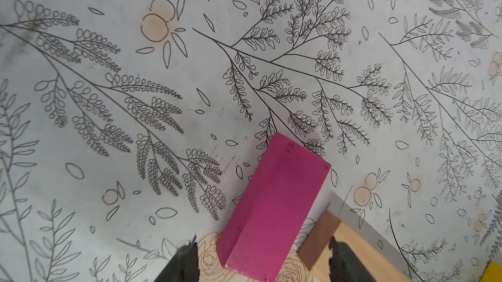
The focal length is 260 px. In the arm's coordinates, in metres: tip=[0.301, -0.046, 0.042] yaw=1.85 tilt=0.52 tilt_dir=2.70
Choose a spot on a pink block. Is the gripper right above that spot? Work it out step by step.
Pink block: at (275, 206)
Going straight down, the gripper lands at: (239, 222)
Error right in the picture ≈ 0.016 m
Error up in the picture ≈ 0.005 m
Picture right, in the arm's axes = (cos(yaw), sin(yaw)) = (cos(1.85), sin(1.85)) = (-0.276, 0.961)
Picture up, in the arm's axes = (-sin(yaw), cos(yaw)) = (-0.961, -0.276)
Move = error right · picture right + error up · picture up = 0.016 · (-0.276, 0.961) + 0.005 · (-0.961, -0.276) = (-0.009, 0.014) m
Goal = tip + move = (0.301, -0.046) + (-0.009, 0.014) = (0.292, -0.032) m
Length of the move = √((-0.009)² + 0.014²) = 0.017 m
Lined up (within 0.02 m)? 0.017 < 0.02, so yes
